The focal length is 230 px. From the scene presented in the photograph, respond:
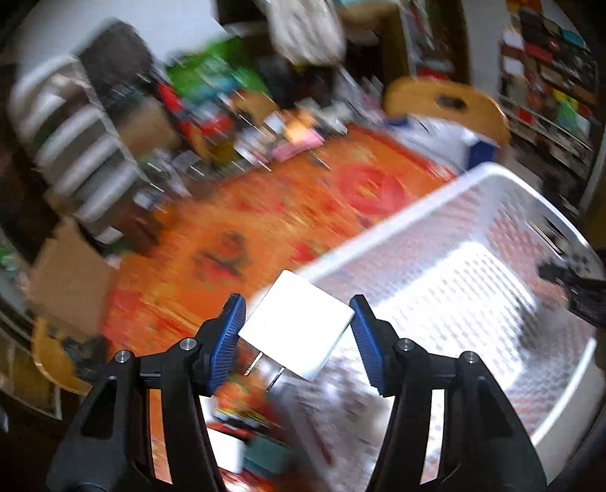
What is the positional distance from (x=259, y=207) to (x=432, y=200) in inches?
14.10

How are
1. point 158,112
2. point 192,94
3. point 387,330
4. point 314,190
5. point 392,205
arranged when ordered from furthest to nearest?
point 192,94, point 158,112, point 314,190, point 392,205, point 387,330

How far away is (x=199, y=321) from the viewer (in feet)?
1.126

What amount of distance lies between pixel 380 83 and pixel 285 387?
1049 millimetres

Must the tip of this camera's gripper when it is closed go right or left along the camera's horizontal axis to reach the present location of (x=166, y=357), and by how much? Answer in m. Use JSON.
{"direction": "left", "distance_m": 0.044}

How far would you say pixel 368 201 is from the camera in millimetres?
404

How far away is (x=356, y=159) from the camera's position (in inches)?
19.61

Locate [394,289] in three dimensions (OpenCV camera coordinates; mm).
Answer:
(116, 60, 249)

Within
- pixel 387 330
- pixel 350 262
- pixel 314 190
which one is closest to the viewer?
pixel 387 330

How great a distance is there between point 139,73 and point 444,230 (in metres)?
1.137

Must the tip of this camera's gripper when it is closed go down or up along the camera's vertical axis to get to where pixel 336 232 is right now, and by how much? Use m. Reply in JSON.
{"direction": "up", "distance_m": 0.044}

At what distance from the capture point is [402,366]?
0.206 feet

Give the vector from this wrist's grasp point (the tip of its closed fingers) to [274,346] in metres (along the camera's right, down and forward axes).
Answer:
(-0.009, 0.013, -0.037)

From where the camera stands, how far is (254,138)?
59.5 centimetres

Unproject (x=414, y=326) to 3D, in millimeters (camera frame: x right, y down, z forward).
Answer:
(142, 106, 237)

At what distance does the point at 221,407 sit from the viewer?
0.774 feet

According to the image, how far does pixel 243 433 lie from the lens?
0.184m

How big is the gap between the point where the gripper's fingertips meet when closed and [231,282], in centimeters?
27.4

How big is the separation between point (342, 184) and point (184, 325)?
0.399 meters

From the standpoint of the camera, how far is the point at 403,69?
150.3cm

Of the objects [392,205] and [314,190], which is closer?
[392,205]

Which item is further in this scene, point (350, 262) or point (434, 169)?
point (434, 169)

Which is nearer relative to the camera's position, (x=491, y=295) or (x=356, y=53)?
(x=491, y=295)

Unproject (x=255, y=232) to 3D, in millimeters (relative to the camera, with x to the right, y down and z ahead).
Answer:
(-75, -9, 439)

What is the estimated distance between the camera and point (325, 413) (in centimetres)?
20.1

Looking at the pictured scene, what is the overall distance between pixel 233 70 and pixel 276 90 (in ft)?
0.843

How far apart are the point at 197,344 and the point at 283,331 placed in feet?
0.130
